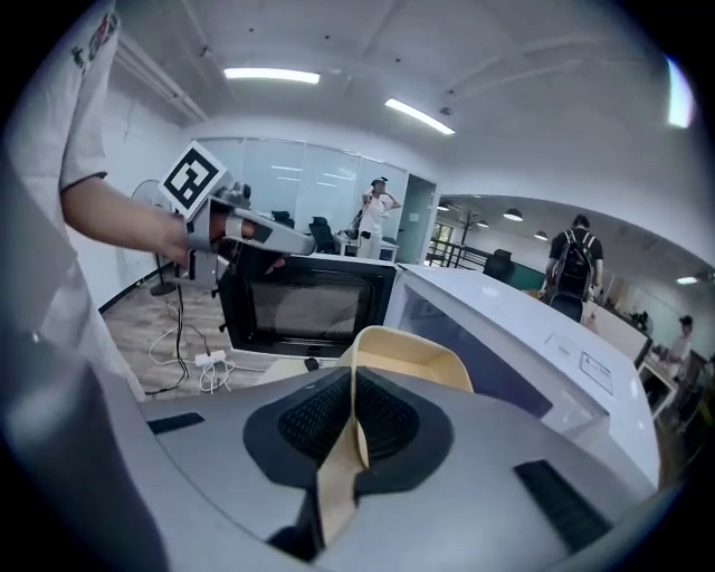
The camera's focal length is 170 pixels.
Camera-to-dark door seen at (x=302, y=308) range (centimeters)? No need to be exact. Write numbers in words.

thirty-four centimetres

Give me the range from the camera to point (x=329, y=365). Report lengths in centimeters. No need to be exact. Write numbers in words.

thirty-seven centimetres

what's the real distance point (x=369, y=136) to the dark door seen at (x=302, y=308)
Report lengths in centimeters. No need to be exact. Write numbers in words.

three hundred ninety-eight centimetres

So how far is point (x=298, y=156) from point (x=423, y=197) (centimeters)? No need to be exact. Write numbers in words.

three hundred fourteen centimetres

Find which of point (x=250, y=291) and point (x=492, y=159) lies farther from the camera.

point (x=492, y=159)

